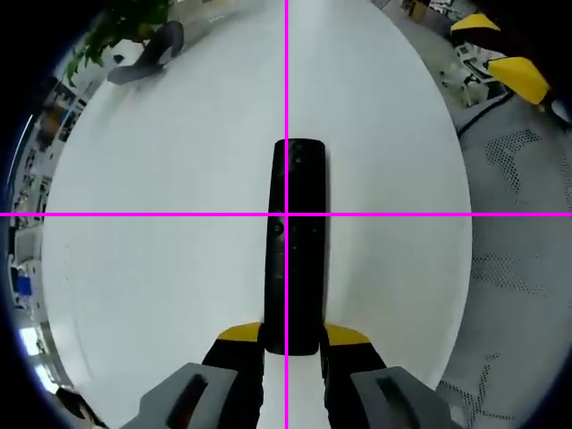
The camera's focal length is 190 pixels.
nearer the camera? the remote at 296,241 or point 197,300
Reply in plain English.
Of the remote at 296,241 and point 197,300, the one in front from the camera's view is the remote at 296,241.
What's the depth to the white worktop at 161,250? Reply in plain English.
The range from the camera to the white worktop at 161,250 is 14.0 cm.
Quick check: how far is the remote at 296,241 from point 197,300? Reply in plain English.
The remote at 296,241 and point 197,300 sit about 9.8 cm from each other.
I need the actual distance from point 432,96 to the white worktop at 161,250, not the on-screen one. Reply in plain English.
Going straight from point 432,96 to the white worktop at 161,250 covers 35.2 cm.
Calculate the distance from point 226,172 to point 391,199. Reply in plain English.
A string stretched from point 226,172 to point 391,199 would measure 13.6 cm.
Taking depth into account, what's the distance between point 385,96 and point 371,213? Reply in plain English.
Going straight from point 385,96 to point 371,213 covers 13.7 cm.
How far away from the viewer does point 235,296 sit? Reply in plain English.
Point 235,296 appears at a camera distance of 13.2 cm.
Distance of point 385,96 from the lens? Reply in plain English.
From the lens, point 385,96 is about 15.0 cm away.
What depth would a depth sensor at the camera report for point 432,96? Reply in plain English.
Point 432,96 is at a depth of 14.8 cm.
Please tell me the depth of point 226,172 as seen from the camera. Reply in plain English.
Point 226,172 appears at a camera distance of 14.6 cm.
